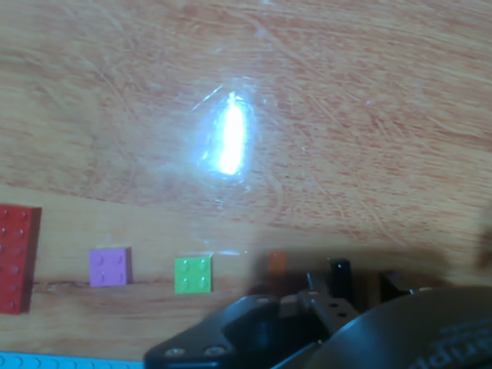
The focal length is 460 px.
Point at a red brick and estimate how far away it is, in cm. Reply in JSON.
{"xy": [11, 258], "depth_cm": 20.7}
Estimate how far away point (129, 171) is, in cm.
22.0
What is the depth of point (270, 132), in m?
0.224
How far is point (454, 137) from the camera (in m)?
0.230
